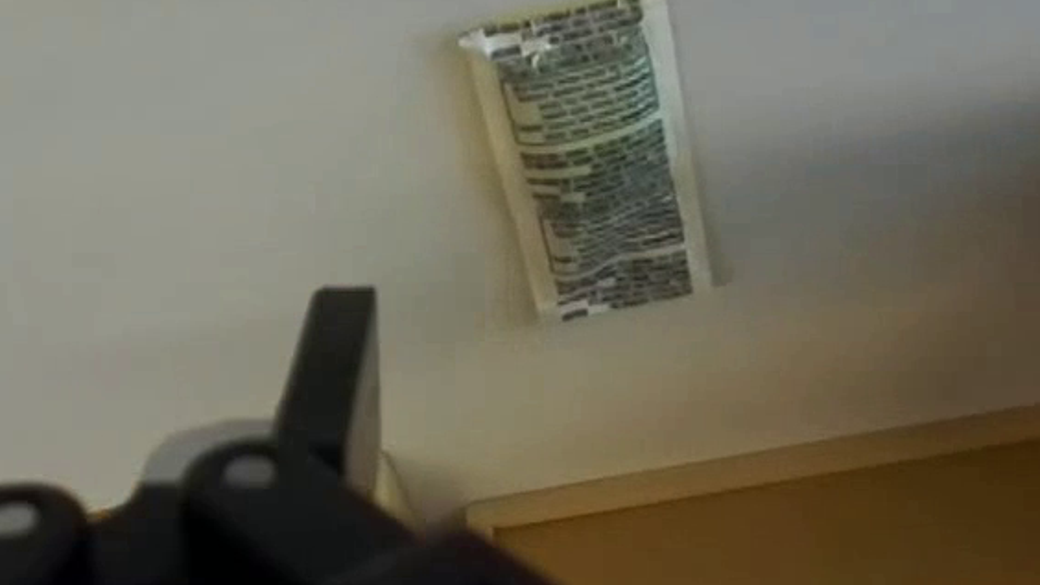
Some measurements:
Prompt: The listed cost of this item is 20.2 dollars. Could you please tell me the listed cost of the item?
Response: 20.2 dollars

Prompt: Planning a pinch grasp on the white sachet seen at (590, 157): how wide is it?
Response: I'd put it at 1.4 inches.

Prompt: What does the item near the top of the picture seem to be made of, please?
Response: It seems to be made of a thin, flexible material such as plastic film or foil.

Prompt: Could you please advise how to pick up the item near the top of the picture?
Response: Grip it gently by its edges and avoid squeezing it hard, so it doesn't tear.

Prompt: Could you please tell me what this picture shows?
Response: A small, pale packet covered in dark print lies on a whitish surface, with part of a black gripper at the lower left and a brown, pale-edged object at the lower right.

